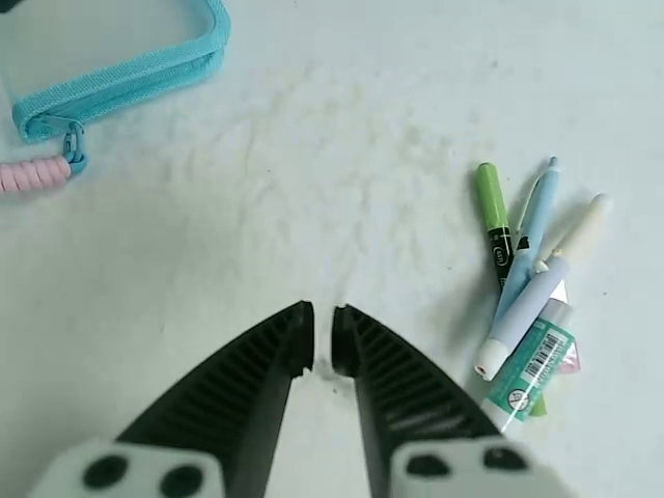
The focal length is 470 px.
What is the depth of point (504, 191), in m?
0.273
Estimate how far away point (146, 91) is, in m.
0.257
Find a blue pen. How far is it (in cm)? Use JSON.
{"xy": [531, 233], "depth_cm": 25.3}
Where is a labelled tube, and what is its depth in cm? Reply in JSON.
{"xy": [529, 367], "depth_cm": 21.6}
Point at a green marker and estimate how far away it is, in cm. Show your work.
Location: (490, 213)
Opposite edges: (483, 163), (507, 274)
Apparent size = sqrt((507 - 483)**2 + (274 - 163)**2) = 114 px
Actual size ~ 6.5 cm
Distance = focal length * actual size / apparent size = 470 * 6.5 / 114 = 26.8 cm
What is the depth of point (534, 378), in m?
0.216
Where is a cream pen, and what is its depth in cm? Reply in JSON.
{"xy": [581, 229], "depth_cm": 26.8}
